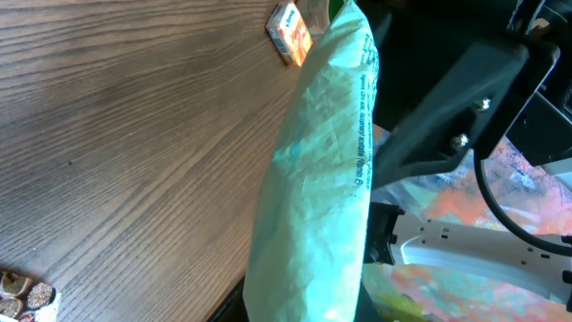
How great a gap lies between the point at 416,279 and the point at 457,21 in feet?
4.831

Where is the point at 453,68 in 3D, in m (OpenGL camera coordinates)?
(0.068, 0.037, -0.125)

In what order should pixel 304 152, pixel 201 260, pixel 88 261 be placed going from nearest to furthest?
pixel 304 152 → pixel 88 261 → pixel 201 260

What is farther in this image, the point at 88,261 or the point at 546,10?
the point at 88,261

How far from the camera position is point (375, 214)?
46.2 centimetres

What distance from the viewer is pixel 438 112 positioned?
0.391 feet

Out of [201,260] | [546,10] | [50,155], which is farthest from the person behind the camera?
[201,260]

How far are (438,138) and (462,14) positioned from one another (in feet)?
0.203

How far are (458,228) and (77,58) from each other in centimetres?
45.6

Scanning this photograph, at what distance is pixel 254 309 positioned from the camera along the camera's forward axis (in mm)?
71

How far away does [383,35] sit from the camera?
153 millimetres

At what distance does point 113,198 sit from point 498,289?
1432mm

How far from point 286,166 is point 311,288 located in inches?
1.15

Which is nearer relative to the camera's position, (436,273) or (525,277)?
(525,277)

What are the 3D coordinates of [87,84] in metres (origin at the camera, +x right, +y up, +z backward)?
(-0.157, 0.061, -0.251)

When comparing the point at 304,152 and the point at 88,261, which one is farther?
the point at 88,261

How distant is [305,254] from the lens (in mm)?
67

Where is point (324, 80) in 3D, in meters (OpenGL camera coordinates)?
(0.011, 0.023, -0.088)

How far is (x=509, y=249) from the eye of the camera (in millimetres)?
368

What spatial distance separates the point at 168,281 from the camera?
339mm

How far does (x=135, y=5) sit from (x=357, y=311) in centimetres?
30.6

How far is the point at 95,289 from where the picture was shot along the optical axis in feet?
0.910

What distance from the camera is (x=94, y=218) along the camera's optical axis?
0.269 meters
